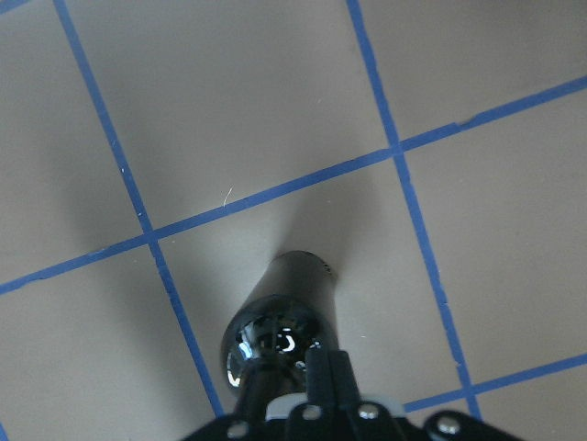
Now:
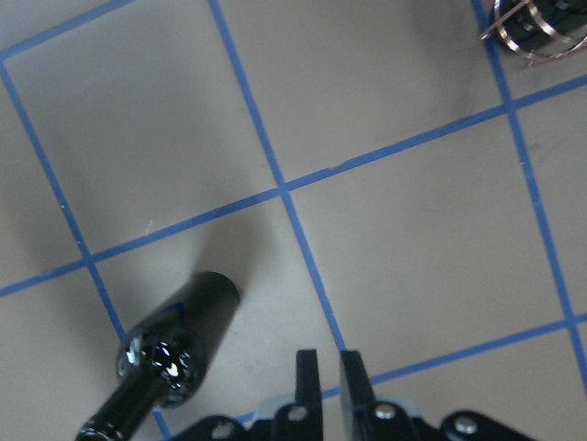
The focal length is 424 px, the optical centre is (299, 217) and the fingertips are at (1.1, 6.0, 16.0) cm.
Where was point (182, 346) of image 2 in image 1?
[309, 332]
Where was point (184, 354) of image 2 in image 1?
[314, 342]
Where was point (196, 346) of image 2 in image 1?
[326, 332]
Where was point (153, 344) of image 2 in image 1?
[273, 332]
